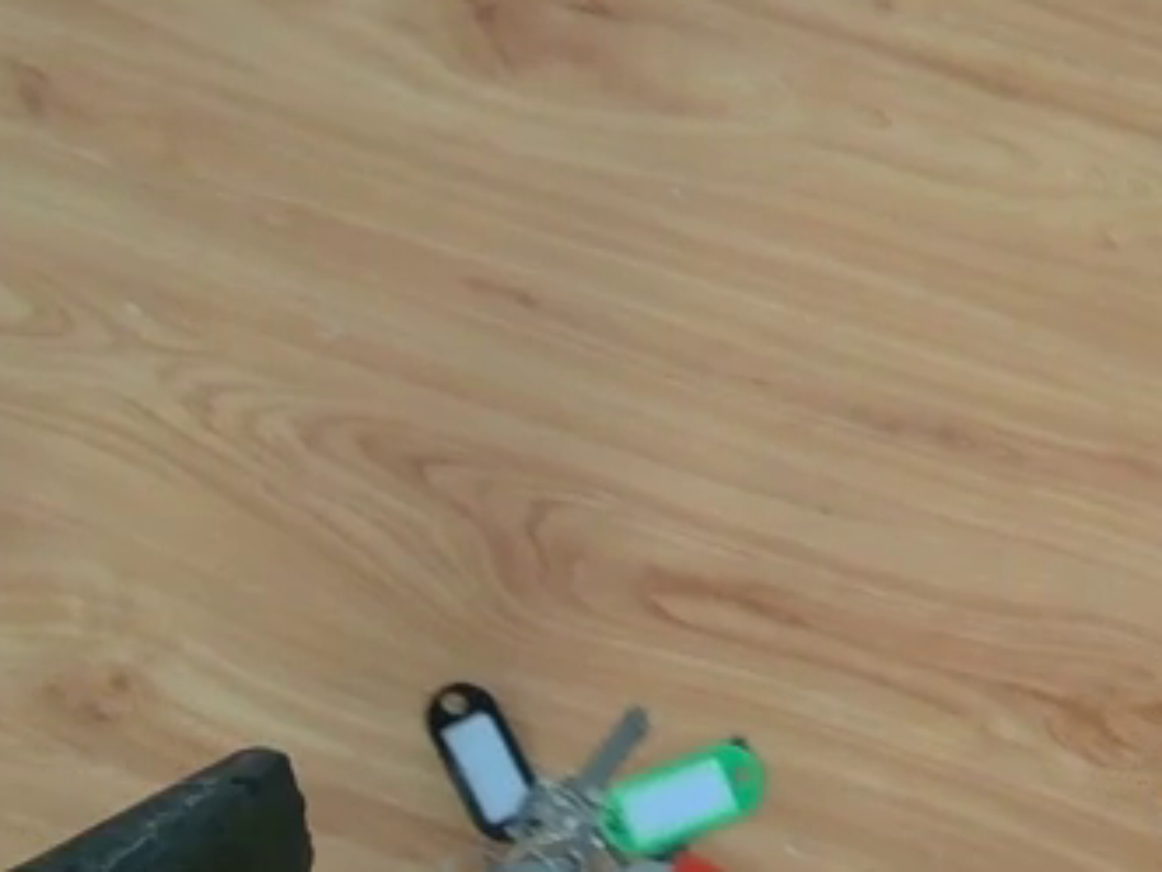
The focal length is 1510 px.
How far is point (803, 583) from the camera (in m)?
0.46
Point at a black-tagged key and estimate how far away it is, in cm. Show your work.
Location: (477, 758)
Edges: (447, 687), (514, 822)
Apparent size = sqrt((514 - 447)^2 + (822 - 687)^2) = 151 px
Actual size: about 4.3 cm
Depth = focal length * actual size / apparent size = 1510 * 4.3 / 151 = 43.0 cm
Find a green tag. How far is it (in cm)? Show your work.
Location: (680, 800)
Edges: (603, 832), (760, 773)
Apparent size = sqrt((760 - 603)^2 + (832 - 773)^2) = 168 px
Actual size: about 4.8 cm
Depth = focal length * actual size / apparent size = 1510 * 4.8 / 168 = 43.1 cm
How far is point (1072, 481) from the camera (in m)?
0.48
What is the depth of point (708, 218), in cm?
50.9
